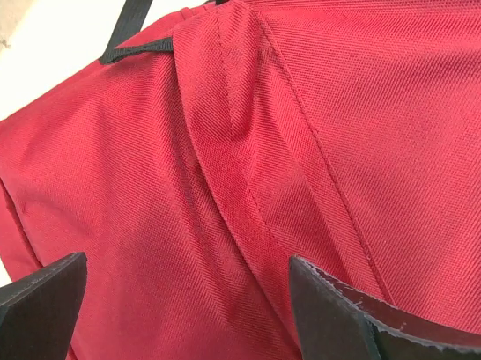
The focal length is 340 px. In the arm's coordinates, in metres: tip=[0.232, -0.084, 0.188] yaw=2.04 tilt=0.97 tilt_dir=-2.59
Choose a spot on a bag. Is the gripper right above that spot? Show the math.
Bag: at (264, 128)
Spot straight below the gripper: (193, 261)
Offset right in the picture ≈ 0.037 m
Offset up in the picture ≈ 0.071 m
Picture right, in the arm's axes = (cos(yaw), sin(yaw)) = (cos(2.04), sin(2.04)) = (-0.452, 0.892)
Picture up, in the arm's axes = (-sin(yaw), cos(yaw)) = (-0.892, -0.452)
Move = offset right × picture right + offset up × picture up = 0.037 × (-0.452, 0.892) + 0.071 × (-0.892, -0.452) = (-0.080, 0.001) m
Goal = tip + move = (0.232, -0.084) + (-0.080, 0.001) = (0.152, -0.083) m
Length of the move = √((-0.080)² + 0.001²) = 0.080 m
Lined up (within 0.02 m)? 0.080 ≥ 0.02, so no
